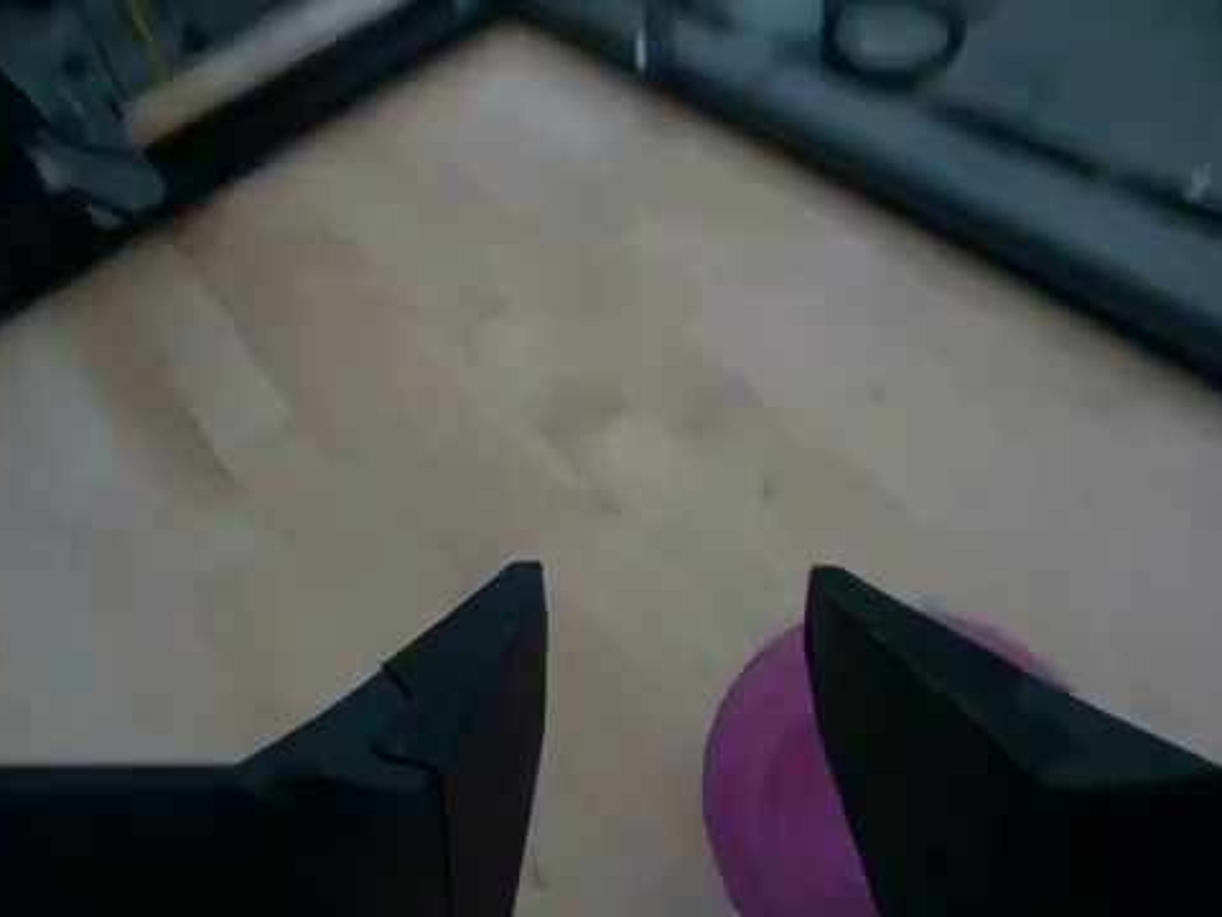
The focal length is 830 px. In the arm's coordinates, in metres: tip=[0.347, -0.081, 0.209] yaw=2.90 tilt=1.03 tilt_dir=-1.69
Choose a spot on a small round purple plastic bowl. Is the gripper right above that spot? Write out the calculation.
Small round purple plastic bowl: at (775, 824)
Spot straight below the gripper: (747, 904)
Gap right in the picture ≈ 0.011 m
Gap up in the picture ≈ 0.024 m
Picture right, in the arm's axes = (cos(yaw), sin(yaw)) = (cos(2.90), sin(2.90)) = (-0.971, 0.239)
Picture up, in the arm's axes = (-sin(yaw), cos(yaw)) = (-0.239, -0.971)
Move = gap right × picture right + gap up × picture up = 0.011 × (-0.971, 0.239) + 0.024 × (-0.239, -0.971) = (-0.016, -0.021) m
New position = tip + move = (0.347, -0.081) + (-0.016, -0.021) = (0.331, -0.102) m
Length of the move = √((-0.016)² + (-0.021)²) = 0.026 m
Lined up (within 0.02 m)? 0.026 ≥ 0.02, so no
